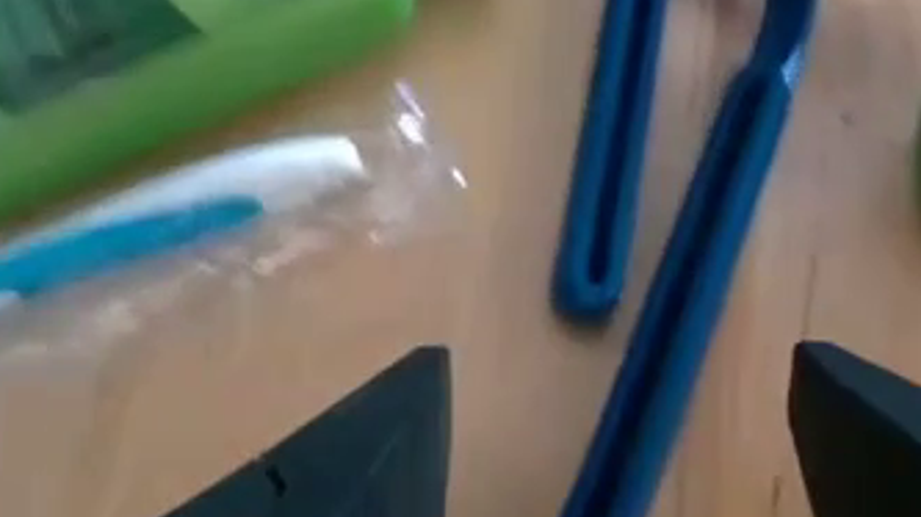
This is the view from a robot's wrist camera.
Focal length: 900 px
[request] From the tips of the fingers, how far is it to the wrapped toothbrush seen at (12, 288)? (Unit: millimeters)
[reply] 87
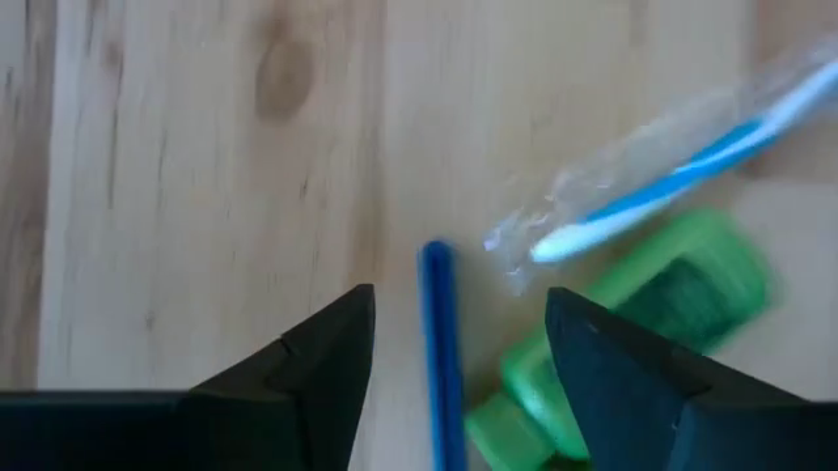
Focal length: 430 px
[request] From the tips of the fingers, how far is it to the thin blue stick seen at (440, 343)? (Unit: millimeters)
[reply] 24
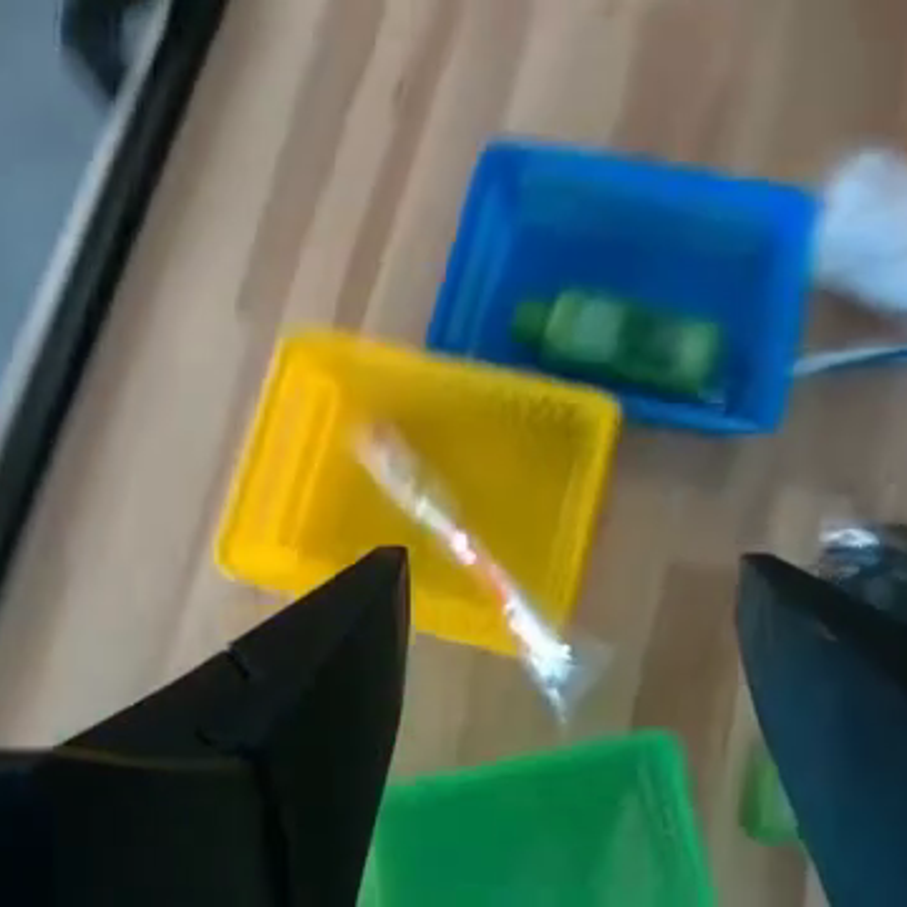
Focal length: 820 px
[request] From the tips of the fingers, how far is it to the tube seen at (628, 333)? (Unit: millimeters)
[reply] 292
